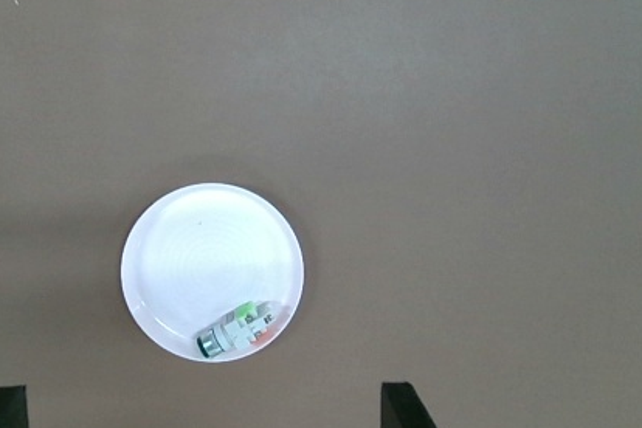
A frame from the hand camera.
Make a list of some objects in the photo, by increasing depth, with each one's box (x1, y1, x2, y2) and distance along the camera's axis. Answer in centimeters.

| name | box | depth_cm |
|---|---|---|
| small vial | [197, 302, 281, 358] | 59.3 |
| white round plate | [121, 183, 304, 363] | 61.6 |

